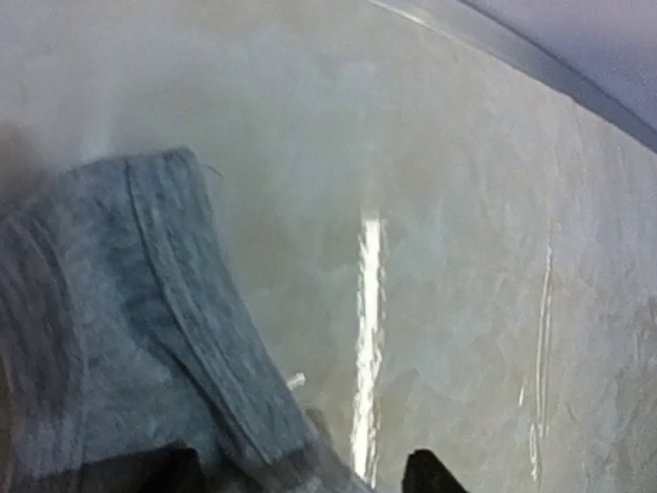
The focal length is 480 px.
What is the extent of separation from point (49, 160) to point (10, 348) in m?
0.037

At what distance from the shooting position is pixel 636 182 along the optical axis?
25.5cm

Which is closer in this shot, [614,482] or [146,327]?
[146,327]

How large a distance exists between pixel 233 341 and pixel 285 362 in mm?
18

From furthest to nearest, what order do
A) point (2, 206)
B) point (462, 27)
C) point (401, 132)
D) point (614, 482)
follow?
1. point (614, 482)
2. point (462, 27)
3. point (401, 132)
4. point (2, 206)

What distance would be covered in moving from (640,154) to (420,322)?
23.2cm

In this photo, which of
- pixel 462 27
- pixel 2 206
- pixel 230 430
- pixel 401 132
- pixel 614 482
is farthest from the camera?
pixel 614 482

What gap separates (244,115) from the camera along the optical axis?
10.7 cm

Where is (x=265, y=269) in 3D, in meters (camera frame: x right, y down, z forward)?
(-0.015, 0.005, 0.110)

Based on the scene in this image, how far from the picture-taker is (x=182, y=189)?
0.095 meters

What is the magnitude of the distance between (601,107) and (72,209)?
260 millimetres

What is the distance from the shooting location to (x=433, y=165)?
14.3 cm

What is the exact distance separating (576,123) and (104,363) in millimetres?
219

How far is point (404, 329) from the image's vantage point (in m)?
0.135

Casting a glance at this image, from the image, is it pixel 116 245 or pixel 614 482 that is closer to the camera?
pixel 116 245

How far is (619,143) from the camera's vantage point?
240 mm

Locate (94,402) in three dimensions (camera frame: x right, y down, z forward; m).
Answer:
(-0.046, 0.031, 0.083)

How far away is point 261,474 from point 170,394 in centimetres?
3.0

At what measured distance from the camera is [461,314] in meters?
0.150

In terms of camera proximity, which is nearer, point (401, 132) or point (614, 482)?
point (401, 132)

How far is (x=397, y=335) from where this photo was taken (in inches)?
5.26

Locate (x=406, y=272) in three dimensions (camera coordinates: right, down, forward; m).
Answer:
(0.023, 0.007, 0.136)

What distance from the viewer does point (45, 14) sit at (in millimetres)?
79
